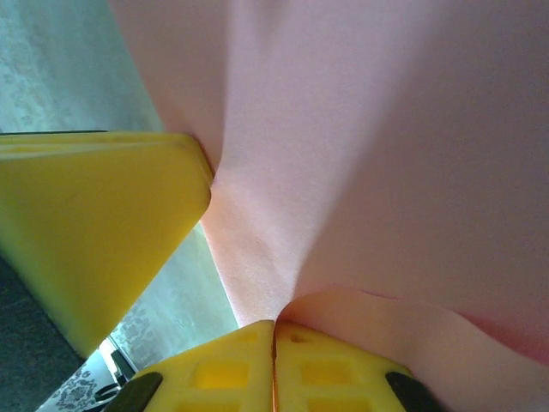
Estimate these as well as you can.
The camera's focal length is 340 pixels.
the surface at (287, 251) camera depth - 0.079 metres
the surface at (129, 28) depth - 0.092 metres
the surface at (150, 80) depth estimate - 0.095 metres
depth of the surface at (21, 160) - 0.050 metres
